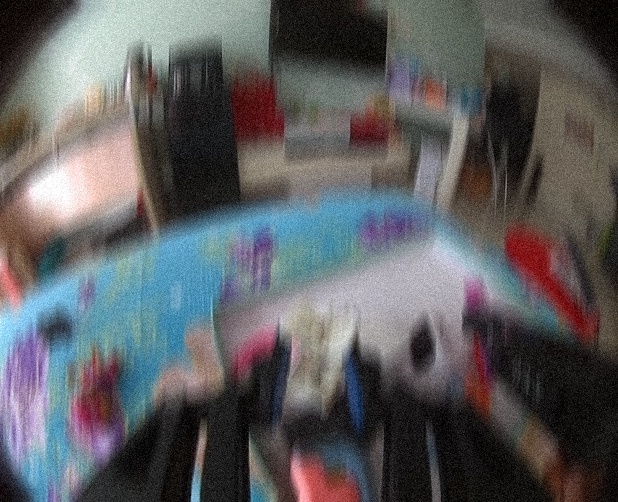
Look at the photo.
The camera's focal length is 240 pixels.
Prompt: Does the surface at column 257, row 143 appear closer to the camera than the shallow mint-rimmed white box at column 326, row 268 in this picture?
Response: No

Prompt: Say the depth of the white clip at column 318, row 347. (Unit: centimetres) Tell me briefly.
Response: Maybe 10.8 cm.

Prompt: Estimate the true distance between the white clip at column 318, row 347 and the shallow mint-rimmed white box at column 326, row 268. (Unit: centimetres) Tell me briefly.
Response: 13.0 cm

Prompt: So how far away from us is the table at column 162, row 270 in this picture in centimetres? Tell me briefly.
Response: It's 25.0 cm away.

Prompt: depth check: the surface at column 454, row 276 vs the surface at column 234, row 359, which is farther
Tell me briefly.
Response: My answer is the surface at column 454, row 276.

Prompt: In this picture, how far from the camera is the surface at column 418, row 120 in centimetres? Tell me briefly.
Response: The surface at column 418, row 120 sits about 176.9 cm away.

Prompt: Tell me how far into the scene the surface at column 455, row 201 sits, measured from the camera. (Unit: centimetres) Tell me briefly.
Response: 162.6 cm, roughly.

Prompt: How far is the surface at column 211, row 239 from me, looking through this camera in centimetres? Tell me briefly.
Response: Roughly 29.5 cm from the viewpoint.

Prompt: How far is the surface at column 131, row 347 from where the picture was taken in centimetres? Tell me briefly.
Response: 17.5 cm from the camera.

